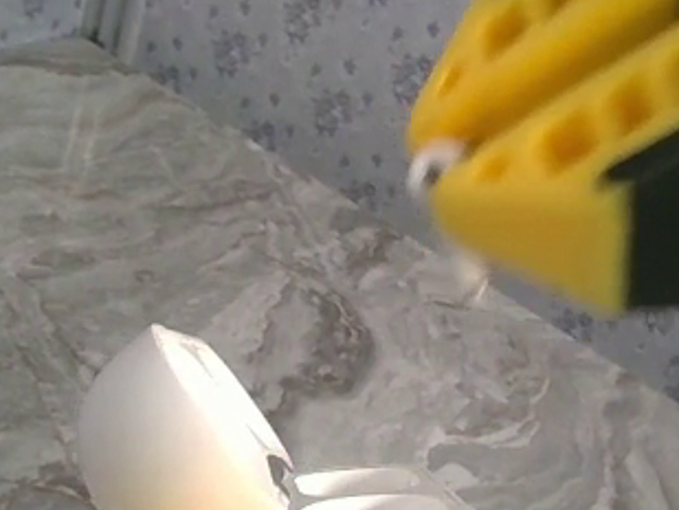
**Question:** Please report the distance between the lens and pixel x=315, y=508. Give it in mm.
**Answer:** 81 millimeters

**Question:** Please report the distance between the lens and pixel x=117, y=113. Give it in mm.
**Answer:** 729 millimeters

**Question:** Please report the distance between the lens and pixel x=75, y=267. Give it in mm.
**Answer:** 550 millimeters

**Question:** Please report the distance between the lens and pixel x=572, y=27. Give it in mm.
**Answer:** 164 millimeters

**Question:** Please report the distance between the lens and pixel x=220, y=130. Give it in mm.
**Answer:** 768 millimeters

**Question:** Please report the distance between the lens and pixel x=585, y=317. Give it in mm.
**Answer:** 759 millimeters

